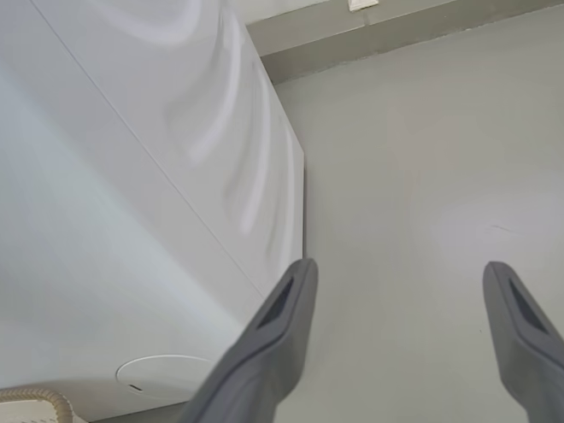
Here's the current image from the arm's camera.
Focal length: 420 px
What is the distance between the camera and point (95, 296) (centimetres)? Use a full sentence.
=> The camera's distance to point (95, 296) comes out to 36.3 cm.
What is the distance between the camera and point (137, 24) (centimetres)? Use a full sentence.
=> The camera's distance to point (137, 24) comes out to 34.8 cm.
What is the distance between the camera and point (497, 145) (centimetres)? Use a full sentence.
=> The camera's distance to point (497, 145) comes out to 60.6 cm.
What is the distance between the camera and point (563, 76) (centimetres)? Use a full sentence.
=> The camera's distance to point (563, 76) comes out to 65.2 cm.
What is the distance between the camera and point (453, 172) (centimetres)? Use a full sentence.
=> The camera's distance to point (453, 172) comes out to 60.6 cm.
